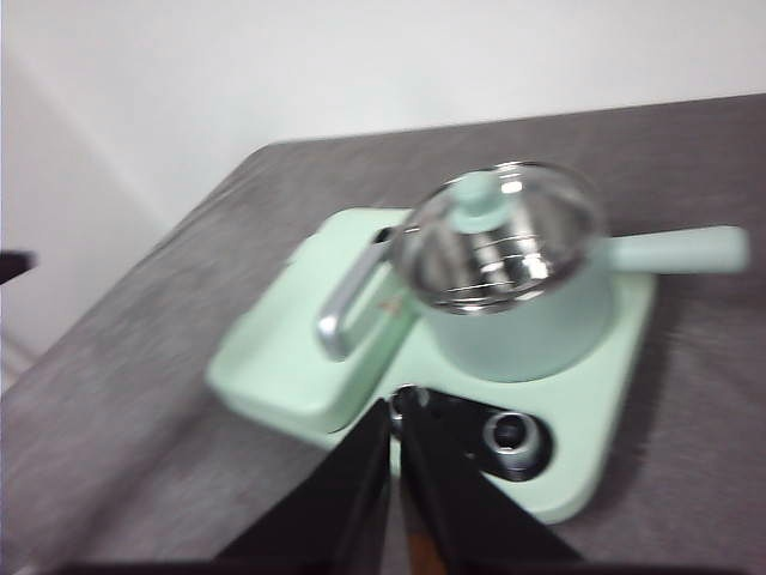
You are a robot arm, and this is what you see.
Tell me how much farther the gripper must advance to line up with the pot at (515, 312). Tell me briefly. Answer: 8.6 inches along the approach axis.
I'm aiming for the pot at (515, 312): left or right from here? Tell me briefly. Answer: Confirmed: right.
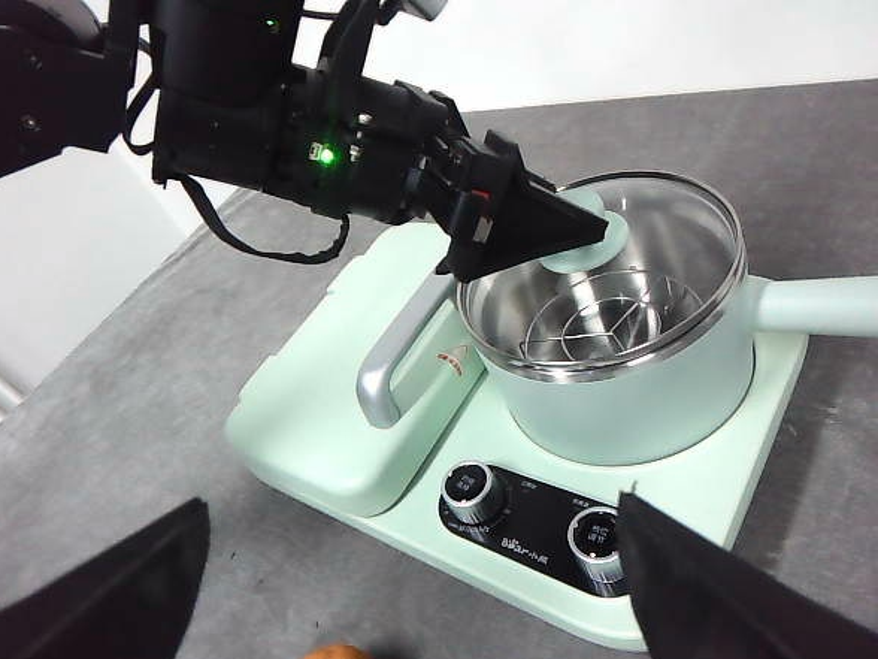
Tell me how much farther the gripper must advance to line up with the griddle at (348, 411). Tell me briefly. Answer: 12.4 inches along the approach axis.
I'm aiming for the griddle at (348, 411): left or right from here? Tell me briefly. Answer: Confirmed: left.
